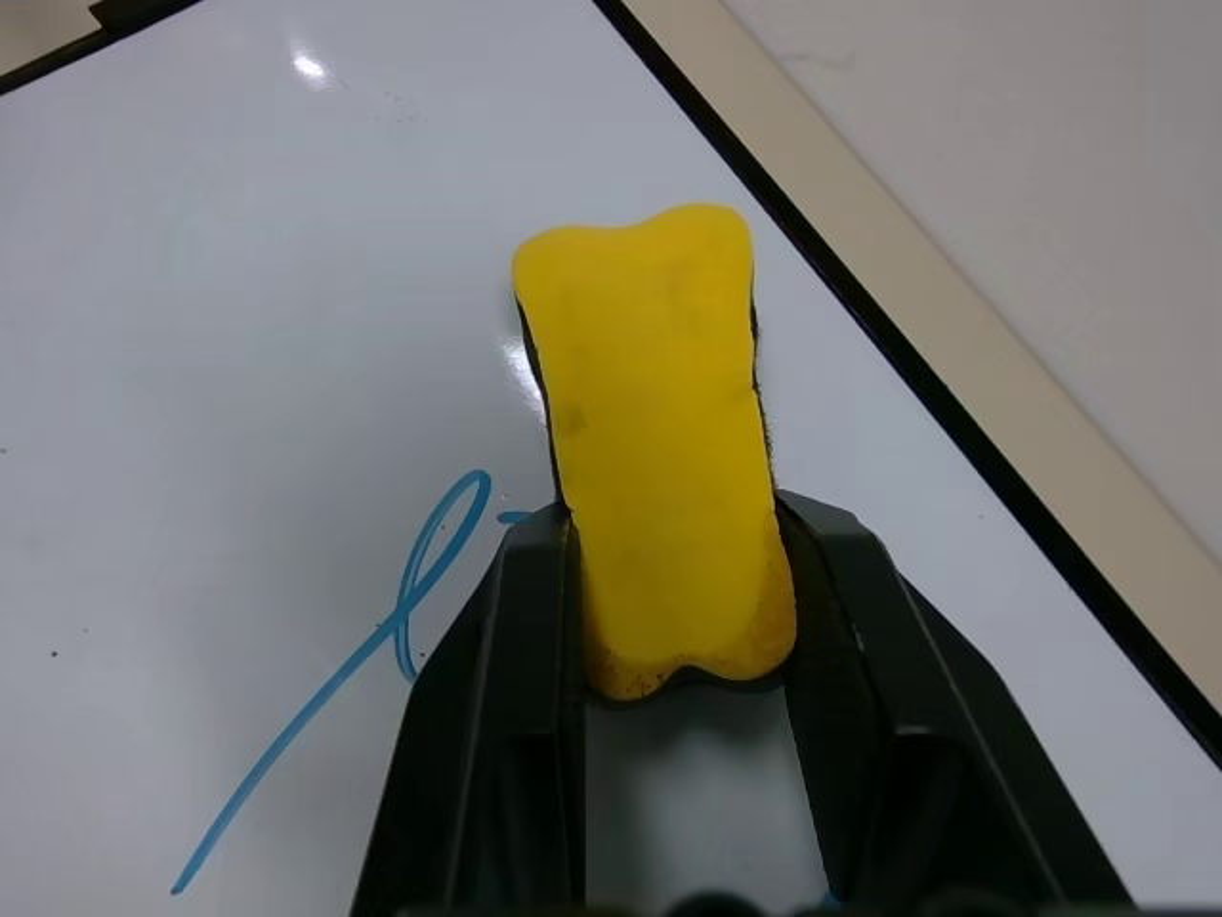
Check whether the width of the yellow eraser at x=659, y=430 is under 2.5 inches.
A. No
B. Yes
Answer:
B
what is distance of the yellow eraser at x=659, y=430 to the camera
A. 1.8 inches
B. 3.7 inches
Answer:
B
